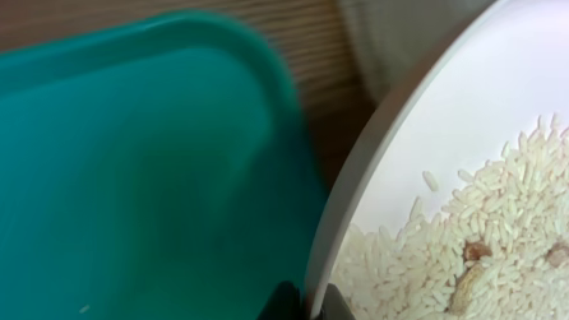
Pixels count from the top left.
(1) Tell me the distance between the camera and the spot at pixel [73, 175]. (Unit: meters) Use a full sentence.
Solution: In this image, the depth of the spot at pixel [73, 175] is roughly 0.206m.
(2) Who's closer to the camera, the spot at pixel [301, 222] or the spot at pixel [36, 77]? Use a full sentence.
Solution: Depth-wise, of the spot at pixel [301, 222] and the spot at pixel [36, 77], the nearer is the spot at pixel [36, 77].
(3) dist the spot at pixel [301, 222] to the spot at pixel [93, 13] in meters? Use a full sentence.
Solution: The spot at pixel [93, 13] lies at a distance from the spot at pixel [301, 222] of about 0.152m.
